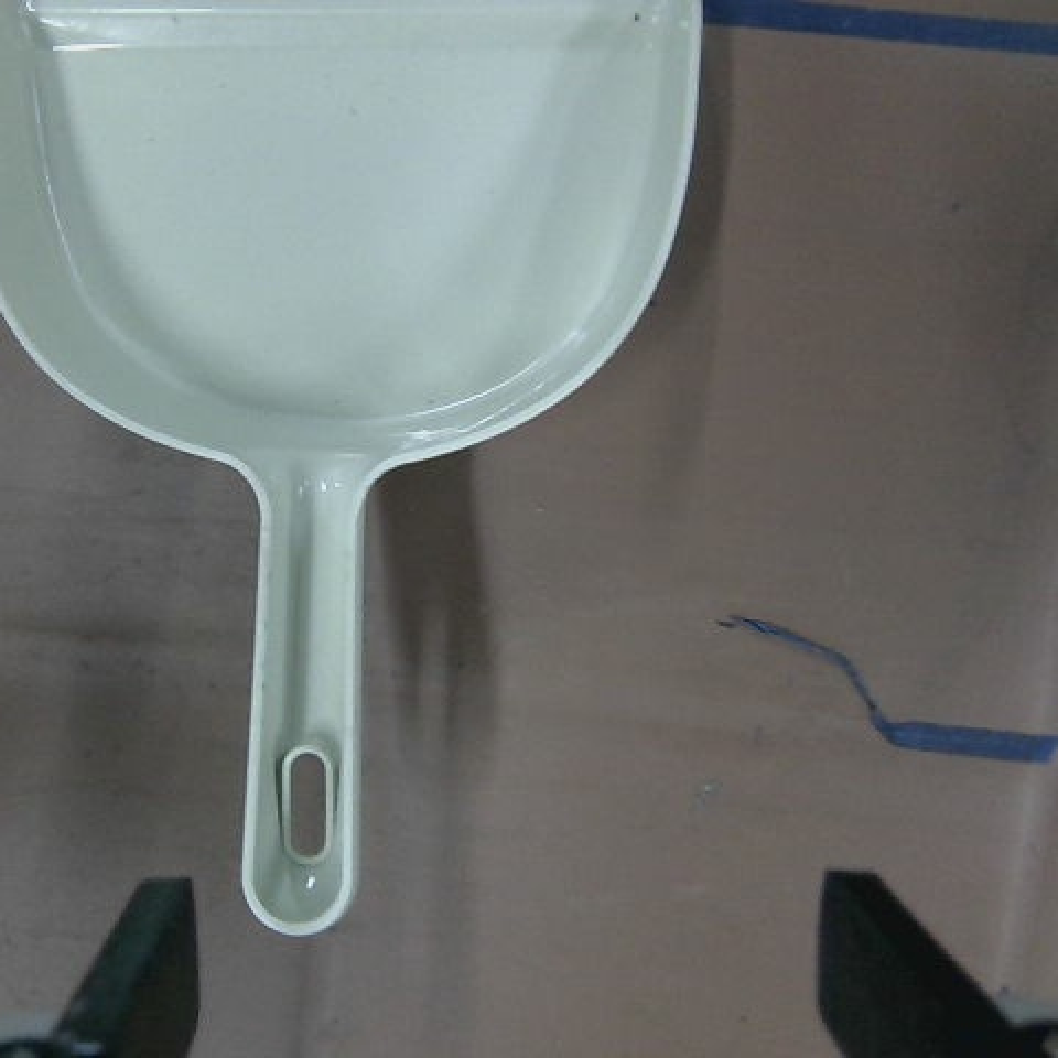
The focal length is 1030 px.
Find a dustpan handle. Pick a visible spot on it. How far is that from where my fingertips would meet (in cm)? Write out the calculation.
Where the fingertips would meet: pixel (503, 898), depth ≈ 16.0 cm
Dustpan handle: pixel (303, 754), depth ≈ 29.3 cm
Ahead = object depth − fingertip depth = 29.3 − 16.0 = 13.3 cm
Right of the fingertips ≈ -4.7 cm
Down from the fingertips ≈ 0.7 cm
Total distance = √(ahead² + right² + down²) = √(13.3² + (-4.7)² + 0.7²) = 14.1 cm
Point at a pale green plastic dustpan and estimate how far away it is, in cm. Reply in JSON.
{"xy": [318, 243], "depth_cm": 35.1}
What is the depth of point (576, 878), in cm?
36.7
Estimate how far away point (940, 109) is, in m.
0.34
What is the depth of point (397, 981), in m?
0.37
